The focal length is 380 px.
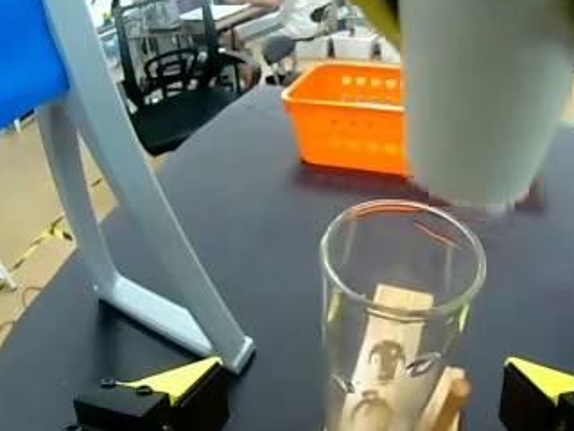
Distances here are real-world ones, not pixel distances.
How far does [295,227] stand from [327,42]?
3450mm

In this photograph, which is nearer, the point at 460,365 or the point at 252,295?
the point at 460,365

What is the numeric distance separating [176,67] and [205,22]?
283 mm

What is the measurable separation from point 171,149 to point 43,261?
940 millimetres

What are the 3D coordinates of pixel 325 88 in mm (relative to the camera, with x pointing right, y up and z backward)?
(49, 176, -507)

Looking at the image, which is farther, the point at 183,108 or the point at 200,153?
the point at 183,108

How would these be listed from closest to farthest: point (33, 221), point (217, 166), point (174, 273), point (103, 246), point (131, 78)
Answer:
point (174, 273)
point (103, 246)
point (217, 166)
point (131, 78)
point (33, 221)

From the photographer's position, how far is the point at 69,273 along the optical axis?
13.70 inches

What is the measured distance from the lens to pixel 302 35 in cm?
229.9

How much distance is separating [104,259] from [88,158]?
2482mm

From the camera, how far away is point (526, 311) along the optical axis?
0.835ft

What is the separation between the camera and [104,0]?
7.254 ft

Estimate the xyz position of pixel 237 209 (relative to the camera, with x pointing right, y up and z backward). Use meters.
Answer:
(-0.052, 0.007, -0.399)

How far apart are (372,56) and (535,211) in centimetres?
337.6

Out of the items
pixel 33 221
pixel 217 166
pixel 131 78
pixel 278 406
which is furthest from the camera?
pixel 33 221

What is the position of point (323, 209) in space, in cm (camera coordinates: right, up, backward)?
(3.7, 0.6, -38.4)

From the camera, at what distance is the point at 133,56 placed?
1423 millimetres

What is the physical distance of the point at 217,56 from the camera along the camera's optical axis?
154.9 cm

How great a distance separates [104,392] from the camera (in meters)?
0.073

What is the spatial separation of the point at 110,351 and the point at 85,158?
2.537m

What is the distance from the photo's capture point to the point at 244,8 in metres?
1.992

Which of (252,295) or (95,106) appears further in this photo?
(252,295)

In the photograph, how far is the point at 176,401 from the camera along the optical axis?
8.0 centimetres
